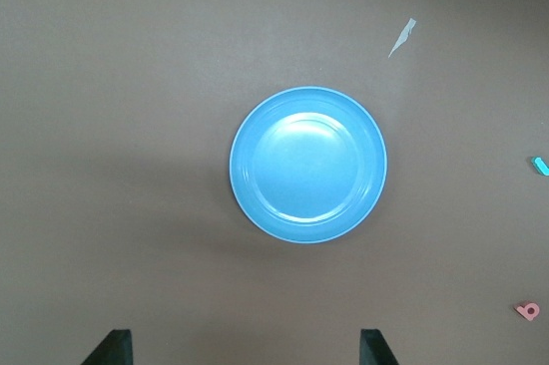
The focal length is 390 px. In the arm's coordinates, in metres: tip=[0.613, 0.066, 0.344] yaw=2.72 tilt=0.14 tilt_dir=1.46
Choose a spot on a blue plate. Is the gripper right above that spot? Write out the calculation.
Blue plate: at (249, 163)
Going straight down, the gripper lands at: (251, 182)
Gap right in the image ≈ -0.003 m
Gap up in the image ≈ 0.026 m
Image right, in the arm's axes = (cos(yaw), sin(yaw)) = (cos(2.72), sin(2.72)) = (-0.912, 0.409)
Image up, in the arm's axes = (-sin(yaw), cos(yaw)) = (-0.409, -0.912)
Move = gap right · image right + gap up · image up = -0.003 · (-0.912, 0.409) + 0.026 · (-0.409, -0.912) = (-0.008, -0.025) m
Goal = tip + move = (0.613, 0.066) + (-0.008, -0.025) = (0.605, 0.041) m
Distance to move = √((-0.008)² + (-0.025)²) = 0.026 m
Lined up (within 0.02 m)? 0.026 ≥ 0.02, so no
